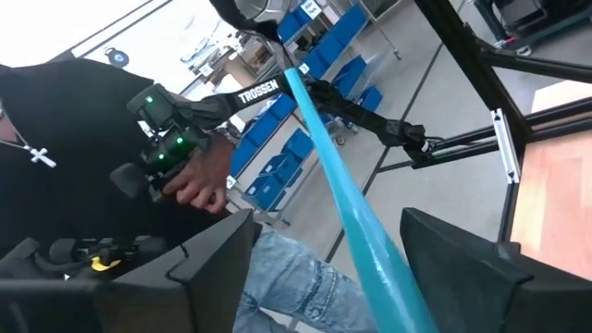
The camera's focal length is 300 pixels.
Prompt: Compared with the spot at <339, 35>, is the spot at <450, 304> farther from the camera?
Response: No

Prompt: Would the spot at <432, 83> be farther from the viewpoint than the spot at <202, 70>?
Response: No

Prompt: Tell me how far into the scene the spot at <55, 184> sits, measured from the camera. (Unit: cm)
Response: Around 55cm

